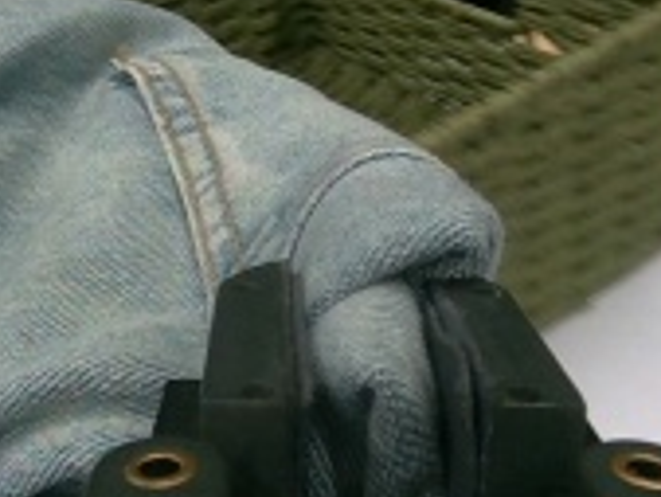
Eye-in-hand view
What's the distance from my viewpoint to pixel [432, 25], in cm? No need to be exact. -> Looks like 43 cm.
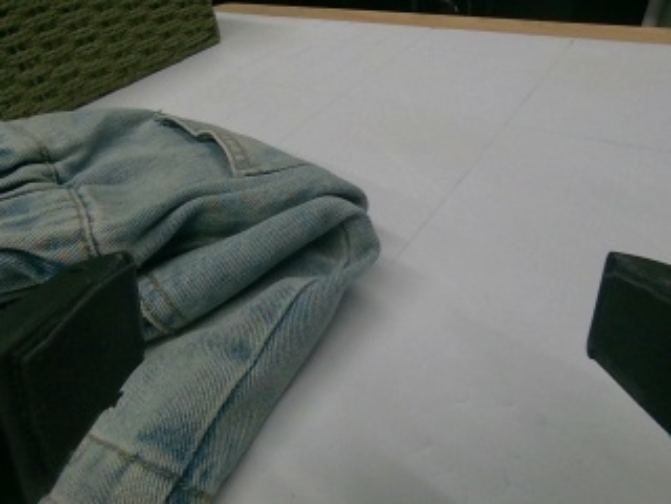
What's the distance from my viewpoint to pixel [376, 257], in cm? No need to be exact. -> Looks like 18 cm.
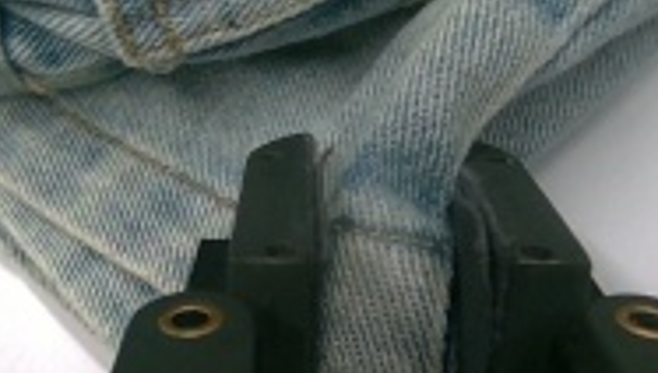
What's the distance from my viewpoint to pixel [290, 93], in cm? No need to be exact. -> Looks like 11 cm.
